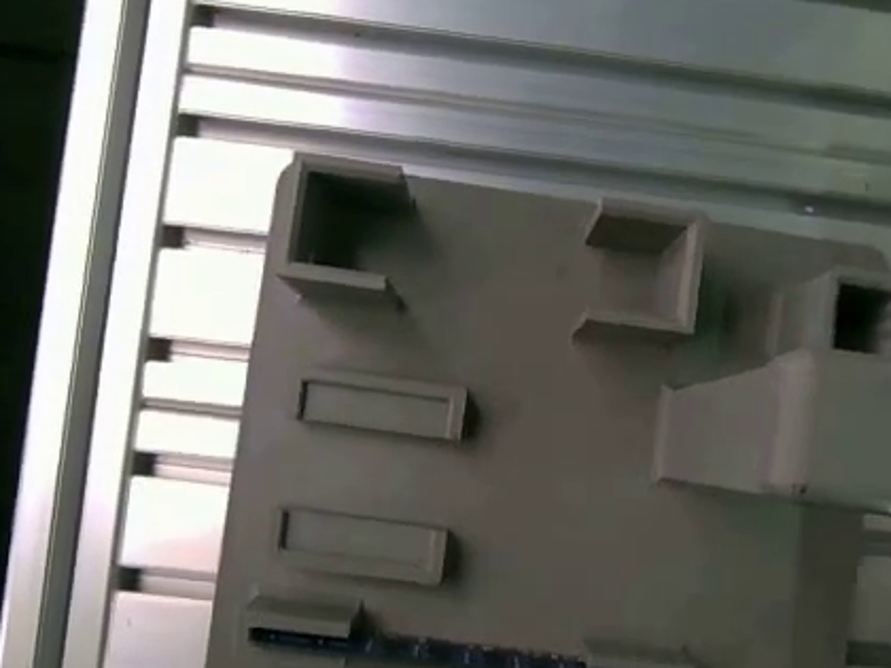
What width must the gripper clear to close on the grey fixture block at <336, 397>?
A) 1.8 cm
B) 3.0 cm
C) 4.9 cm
A
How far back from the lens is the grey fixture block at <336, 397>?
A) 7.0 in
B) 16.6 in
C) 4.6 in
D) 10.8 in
D
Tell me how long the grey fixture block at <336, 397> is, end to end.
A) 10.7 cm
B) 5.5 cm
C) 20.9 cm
B
